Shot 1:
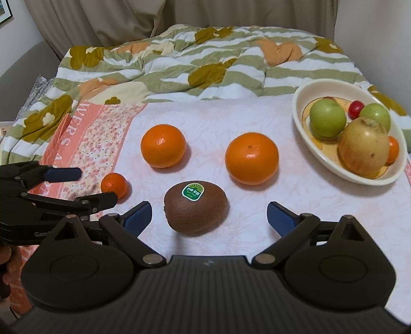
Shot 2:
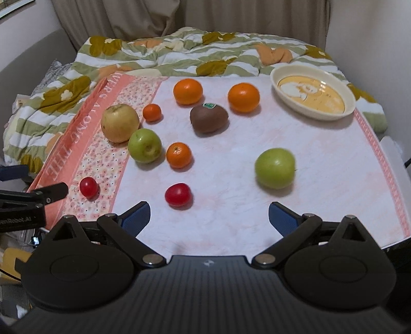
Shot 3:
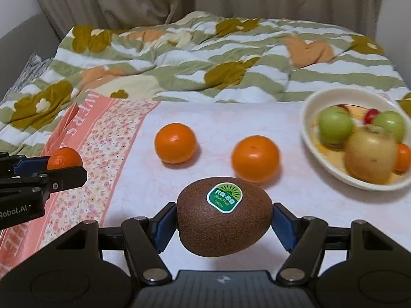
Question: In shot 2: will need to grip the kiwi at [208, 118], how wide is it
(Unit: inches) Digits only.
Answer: 2.4

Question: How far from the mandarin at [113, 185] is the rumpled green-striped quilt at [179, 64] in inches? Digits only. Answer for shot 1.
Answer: 26.2

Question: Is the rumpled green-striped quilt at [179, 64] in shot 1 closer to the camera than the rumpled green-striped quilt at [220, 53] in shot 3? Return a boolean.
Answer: true

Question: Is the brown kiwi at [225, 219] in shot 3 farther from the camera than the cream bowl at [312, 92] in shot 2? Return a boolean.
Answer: false

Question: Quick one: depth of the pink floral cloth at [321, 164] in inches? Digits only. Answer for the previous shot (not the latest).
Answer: 10.4

